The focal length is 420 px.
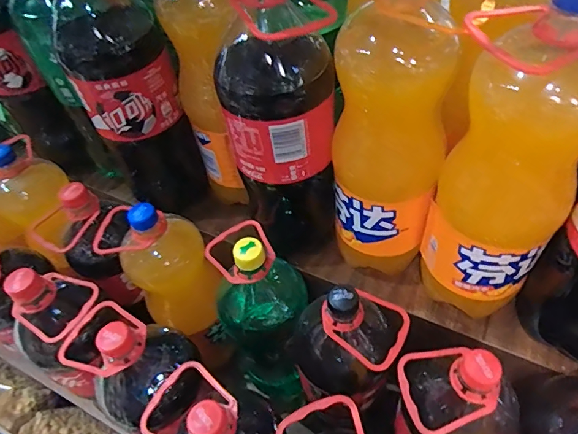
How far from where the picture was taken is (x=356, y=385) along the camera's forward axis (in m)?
0.430

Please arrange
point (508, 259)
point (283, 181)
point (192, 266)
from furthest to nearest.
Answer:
point (192, 266) > point (283, 181) > point (508, 259)

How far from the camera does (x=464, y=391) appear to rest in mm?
342

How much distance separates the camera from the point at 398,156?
14.50 inches

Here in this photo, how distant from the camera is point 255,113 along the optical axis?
1.209 feet

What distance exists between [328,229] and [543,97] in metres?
0.273

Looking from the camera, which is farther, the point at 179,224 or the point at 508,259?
the point at 179,224

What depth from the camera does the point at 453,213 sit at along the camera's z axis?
0.367 meters

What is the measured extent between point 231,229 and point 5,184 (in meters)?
0.335

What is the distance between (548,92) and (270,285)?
353 millimetres

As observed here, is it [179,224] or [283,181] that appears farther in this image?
[179,224]

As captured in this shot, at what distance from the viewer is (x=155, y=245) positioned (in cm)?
50.7

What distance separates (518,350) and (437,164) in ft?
0.730

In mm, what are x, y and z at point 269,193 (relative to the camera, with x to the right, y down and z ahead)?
(-20, -25, 451)

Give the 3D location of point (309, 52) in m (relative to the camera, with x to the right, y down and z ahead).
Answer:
(0.018, -0.137, 0.353)

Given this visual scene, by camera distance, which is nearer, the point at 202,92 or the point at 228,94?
the point at 228,94

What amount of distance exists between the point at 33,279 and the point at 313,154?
30.7 cm

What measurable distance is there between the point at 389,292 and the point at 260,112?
0.843ft

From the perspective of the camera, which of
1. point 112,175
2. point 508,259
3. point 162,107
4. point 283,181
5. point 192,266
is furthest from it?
point 112,175

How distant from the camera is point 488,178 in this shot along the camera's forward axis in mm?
328

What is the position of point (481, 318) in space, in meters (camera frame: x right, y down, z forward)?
(0.209, 0.110, 0.451)

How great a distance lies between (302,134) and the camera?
14.45 inches

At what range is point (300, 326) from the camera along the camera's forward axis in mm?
446
